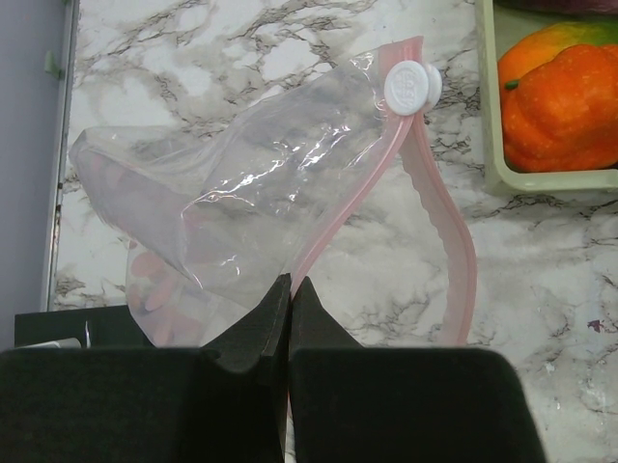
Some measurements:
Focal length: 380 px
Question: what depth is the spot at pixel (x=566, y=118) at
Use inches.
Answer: 8 inches.

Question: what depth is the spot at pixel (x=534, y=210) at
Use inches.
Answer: 12 inches.

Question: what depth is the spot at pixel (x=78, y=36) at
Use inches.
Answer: 17 inches.

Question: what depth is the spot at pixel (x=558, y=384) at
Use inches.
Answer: 11 inches.

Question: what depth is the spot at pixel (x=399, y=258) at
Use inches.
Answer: 13 inches.

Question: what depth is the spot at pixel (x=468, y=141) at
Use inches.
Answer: 13 inches.

